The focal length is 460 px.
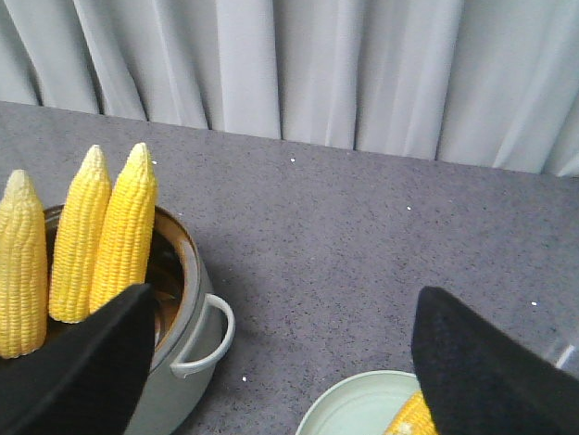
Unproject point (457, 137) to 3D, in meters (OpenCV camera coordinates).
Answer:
(0.256, -0.122, 0.706)

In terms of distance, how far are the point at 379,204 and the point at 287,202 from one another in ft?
0.437

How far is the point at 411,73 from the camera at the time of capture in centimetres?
64.3

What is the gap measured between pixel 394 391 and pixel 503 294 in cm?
19.8

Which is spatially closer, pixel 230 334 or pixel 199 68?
pixel 230 334

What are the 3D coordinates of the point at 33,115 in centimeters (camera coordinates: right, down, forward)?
(-46.9, -18.7, 84.7)

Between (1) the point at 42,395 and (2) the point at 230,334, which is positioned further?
(2) the point at 230,334

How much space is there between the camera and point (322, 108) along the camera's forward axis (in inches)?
28.52

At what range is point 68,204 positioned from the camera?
0.448m

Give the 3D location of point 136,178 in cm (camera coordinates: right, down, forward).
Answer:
(-14.5, -3.7, 43.9)

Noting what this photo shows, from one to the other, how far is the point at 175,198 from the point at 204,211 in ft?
0.177

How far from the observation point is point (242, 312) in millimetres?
554

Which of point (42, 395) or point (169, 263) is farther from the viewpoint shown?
point (169, 263)

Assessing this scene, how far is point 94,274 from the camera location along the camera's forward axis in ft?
1.515

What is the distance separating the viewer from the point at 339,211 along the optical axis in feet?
2.177

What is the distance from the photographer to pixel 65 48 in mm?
755

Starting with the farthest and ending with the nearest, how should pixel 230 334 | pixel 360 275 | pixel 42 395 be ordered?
pixel 360 275
pixel 230 334
pixel 42 395

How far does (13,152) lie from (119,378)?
0.810m

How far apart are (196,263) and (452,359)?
0.353 m

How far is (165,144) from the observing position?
77.9 centimetres

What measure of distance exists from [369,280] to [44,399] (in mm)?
531

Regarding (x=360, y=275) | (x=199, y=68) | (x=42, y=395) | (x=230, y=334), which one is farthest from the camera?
(x=199, y=68)

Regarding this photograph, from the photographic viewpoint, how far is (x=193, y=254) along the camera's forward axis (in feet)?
1.438
